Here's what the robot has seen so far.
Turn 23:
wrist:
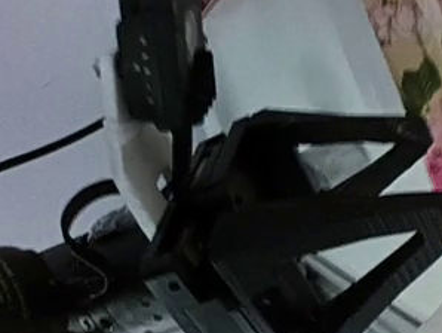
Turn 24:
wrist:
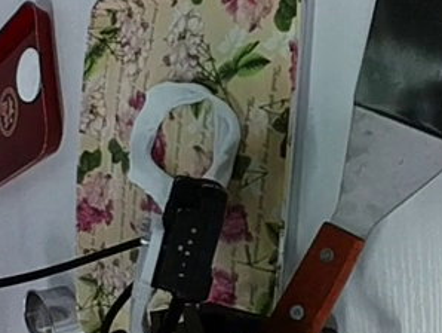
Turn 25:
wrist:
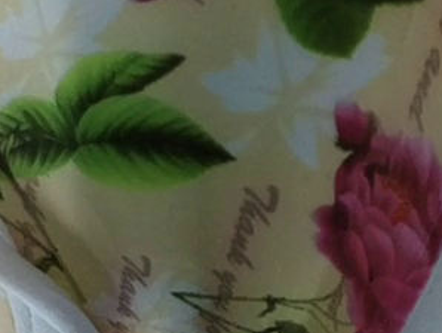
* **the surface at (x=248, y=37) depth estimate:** 6.4 cm
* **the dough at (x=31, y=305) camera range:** 8.8 cm
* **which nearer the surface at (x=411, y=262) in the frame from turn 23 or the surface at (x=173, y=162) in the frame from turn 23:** the surface at (x=411, y=262) in the frame from turn 23
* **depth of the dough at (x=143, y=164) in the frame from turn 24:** 36.5 cm
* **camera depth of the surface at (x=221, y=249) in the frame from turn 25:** 7.8 cm
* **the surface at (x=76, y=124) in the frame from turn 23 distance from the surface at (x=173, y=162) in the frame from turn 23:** 55.9 cm
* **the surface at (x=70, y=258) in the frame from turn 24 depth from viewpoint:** 47.1 cm
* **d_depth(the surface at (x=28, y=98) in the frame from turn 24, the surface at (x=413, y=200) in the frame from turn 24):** 26.1 cm
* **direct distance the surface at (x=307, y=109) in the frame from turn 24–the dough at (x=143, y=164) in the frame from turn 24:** 13.4 cm
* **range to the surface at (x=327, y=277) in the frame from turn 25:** 7.5 cm
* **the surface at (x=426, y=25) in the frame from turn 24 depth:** 22.8 cm
